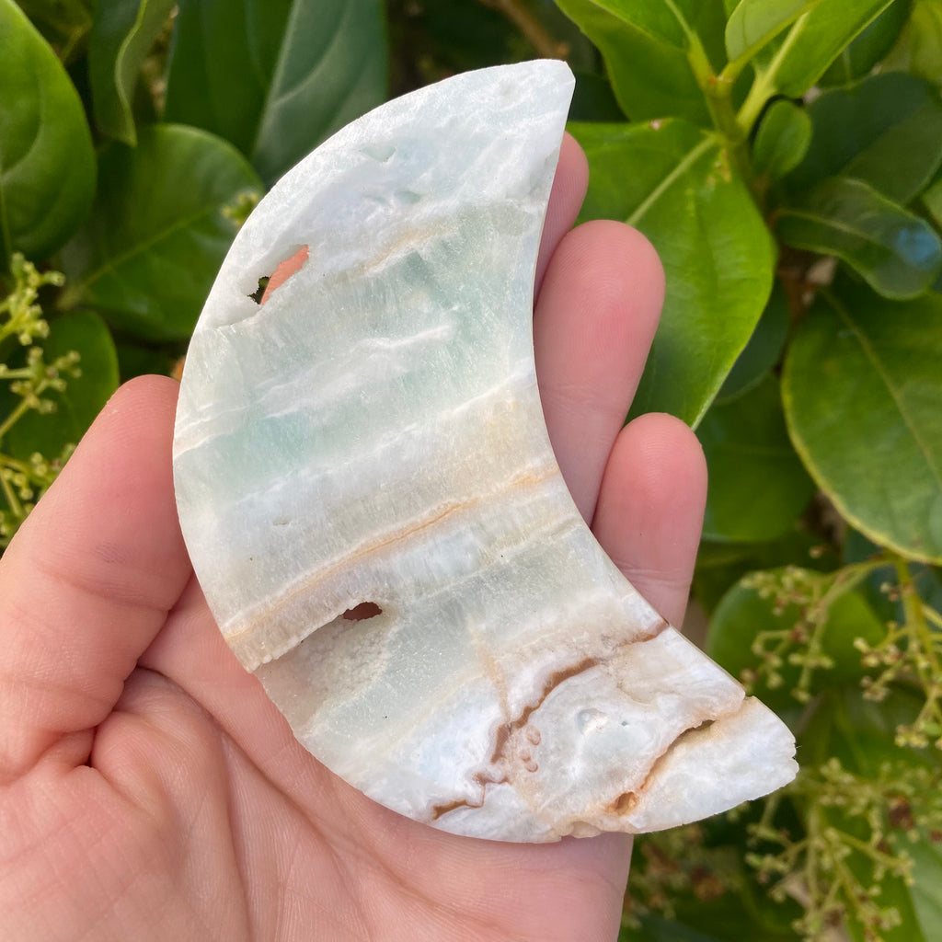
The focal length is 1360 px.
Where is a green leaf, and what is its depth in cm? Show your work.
Position in the image: (689, 249)
Endpoints: (655, 122), (717, 391)
Span in pixels = √((717 − 655)² + (391 − 122)²) = 276 px
True span ≈ 4.3 cm
Distance from the camera = focal length × true span / span in pixels = 1360 × 4.3 / 276 = 21.2 cm
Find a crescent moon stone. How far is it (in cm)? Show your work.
Position in the image: (433, 497)
Endpoints: (320, 146), (552, 835)
Span in pixels = √((552 − 320)² + (835 − 146)²) = 727 px
True span ≈ 10.5 cm
Distance from the camera = focal length × true span / span in pixels = 1360 × 10.5 / 727 = 19.6 cm
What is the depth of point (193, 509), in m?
0.192
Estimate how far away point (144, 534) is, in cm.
19.4
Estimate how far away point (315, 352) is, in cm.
19.6
